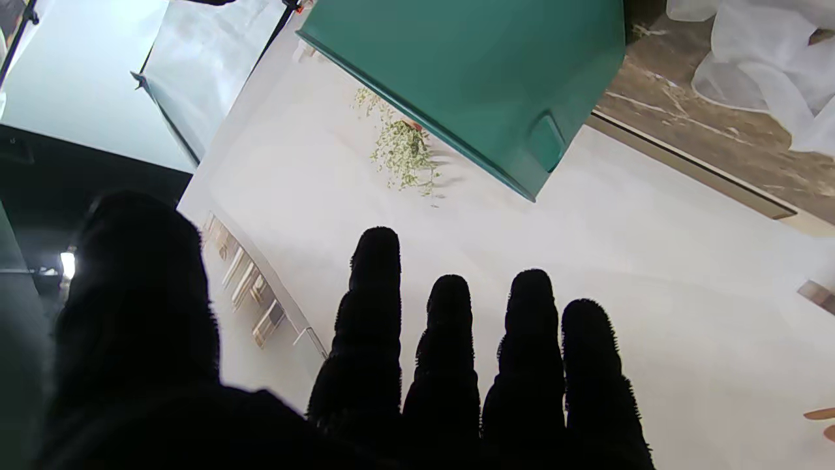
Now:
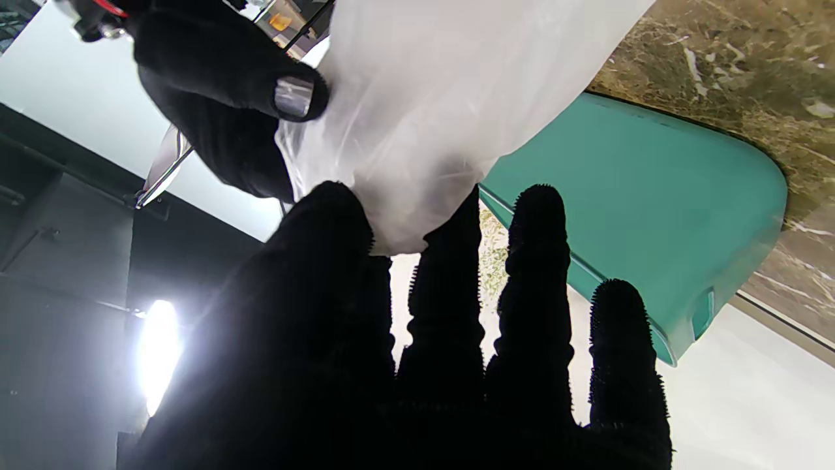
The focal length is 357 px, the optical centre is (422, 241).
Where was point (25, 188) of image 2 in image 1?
out of view
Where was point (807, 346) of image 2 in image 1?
[671, 162]
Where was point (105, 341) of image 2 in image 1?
[21, 309]
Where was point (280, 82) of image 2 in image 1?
out of view
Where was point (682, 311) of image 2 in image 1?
[515, 143]
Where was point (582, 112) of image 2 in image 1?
out of view
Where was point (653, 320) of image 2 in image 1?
[480, 154]
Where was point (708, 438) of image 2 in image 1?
[589, 261]
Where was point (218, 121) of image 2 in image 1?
out of view
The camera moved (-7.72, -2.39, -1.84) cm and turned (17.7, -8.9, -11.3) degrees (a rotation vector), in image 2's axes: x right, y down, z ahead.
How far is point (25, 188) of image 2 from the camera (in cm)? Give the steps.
Match in image 1: out of view, so can't triangulate
Depth by eye ≈ 250.1 cm
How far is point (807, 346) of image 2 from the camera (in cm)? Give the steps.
Match in image 1: (671, 162)
Lens distortion: too large to triangulate
Depth by eye ≈ 42.7 cm
